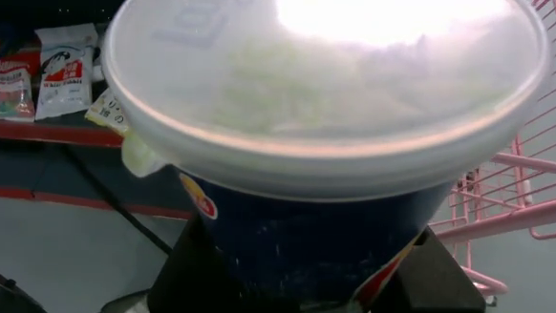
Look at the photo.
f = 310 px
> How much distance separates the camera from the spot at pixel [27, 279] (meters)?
1.021 m.
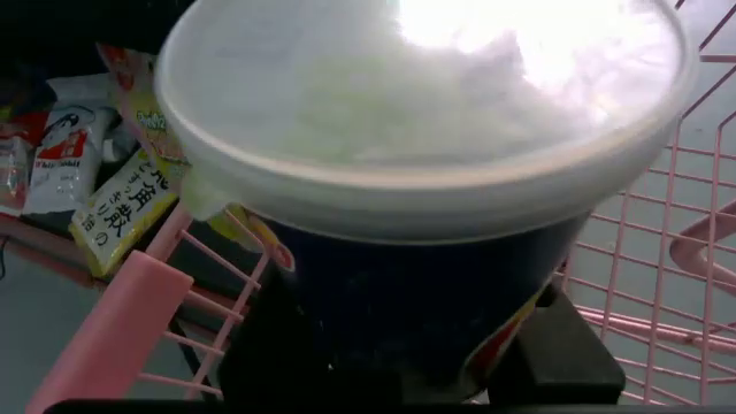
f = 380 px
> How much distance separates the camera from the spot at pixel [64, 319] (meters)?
1.071 m.
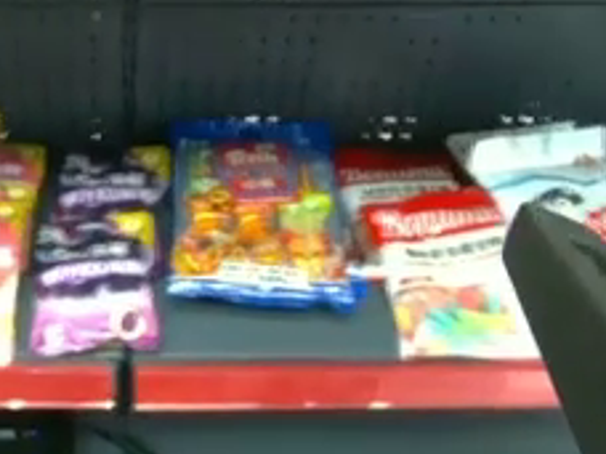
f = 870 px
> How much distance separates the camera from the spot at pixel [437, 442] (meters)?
1.154 m.
